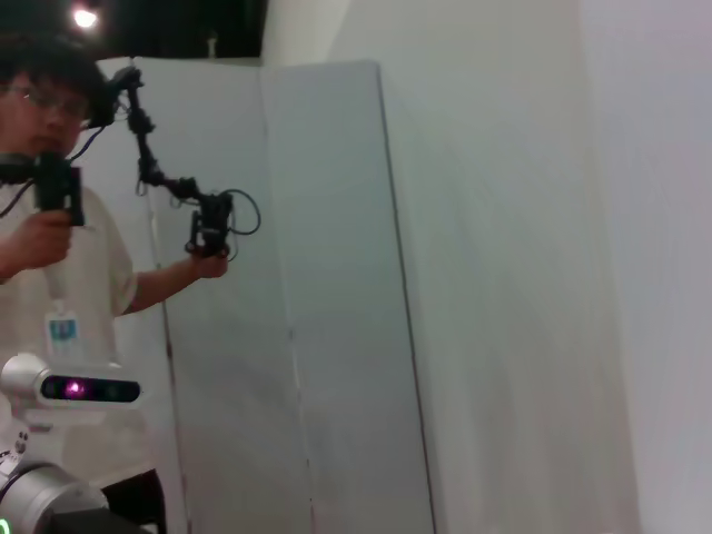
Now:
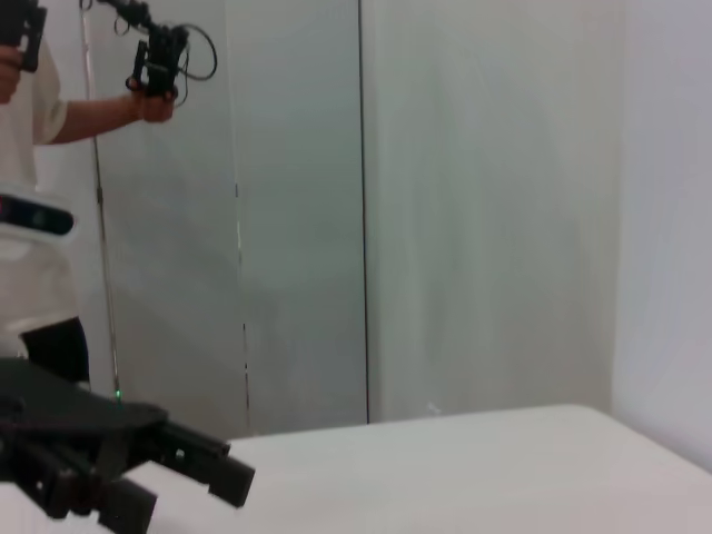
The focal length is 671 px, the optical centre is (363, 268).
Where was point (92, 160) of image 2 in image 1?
[162, 321]
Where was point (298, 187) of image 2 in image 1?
[347, 322]
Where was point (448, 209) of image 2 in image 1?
[486, 334]
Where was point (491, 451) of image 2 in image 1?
out of view
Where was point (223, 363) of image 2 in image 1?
[290, 501]
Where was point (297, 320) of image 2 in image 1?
[358, 451]
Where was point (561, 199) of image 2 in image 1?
[583, 322]
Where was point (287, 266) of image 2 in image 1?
[344, 398]
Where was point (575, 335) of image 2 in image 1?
[617, 451]
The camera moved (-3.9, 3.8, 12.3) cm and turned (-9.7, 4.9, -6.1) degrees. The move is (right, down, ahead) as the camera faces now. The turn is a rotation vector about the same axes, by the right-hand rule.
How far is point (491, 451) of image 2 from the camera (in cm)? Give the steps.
Same point in image 1: out of view, so can't triangulate
Depth ≈ 63.1 cm
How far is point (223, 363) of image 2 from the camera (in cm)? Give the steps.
Same point in image 1: (290, 501)
Lens distortion: small
Corrected for the turn = (290, 501) rotated by (9.7, -4.9, 6.1) degrees = (218, 370)
Parallax in y = 370 − 363 = 7 px, too small to triangulate
Depth ≈ 202.8 cm
